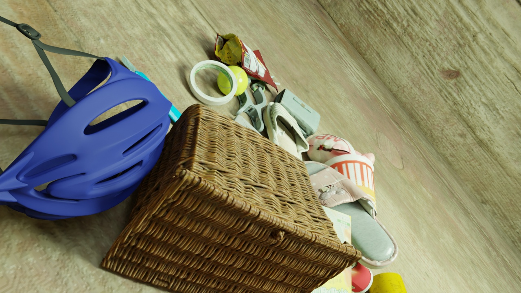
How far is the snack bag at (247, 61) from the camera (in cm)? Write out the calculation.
Edges: (214, 52), (276, 85)
Physical size ≈ 17.3 cm
Size in pixels = √((276 - 214)² + (85 - 52)²) = 70 px
Focal length ≈ 370 px
Depth = focal length × physical size / size in pixels = 370 × 17.3 / 70 = 91.4 cm
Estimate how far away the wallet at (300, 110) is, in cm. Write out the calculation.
Edges: (281, 90), (316, 131)
Physical size ≈ 14.0 cm
Size in pixels = √((316 - 281)² + (131 - 90)²) = 54 px
Depth = focal length × physical size / size in pixels = 370 × 14.0 / 54 = 95.9 cm
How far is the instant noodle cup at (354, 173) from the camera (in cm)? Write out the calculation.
Edges: (325, 162), (376, 211)
Physical size ≈ 15.8 cm
Size in pixels = √((376 - 325)² + (211 - 162)²) = 71 px
Depth = focal length × physical size / size in pixels = 370 × 15.8 / 71 = 82.3 cm
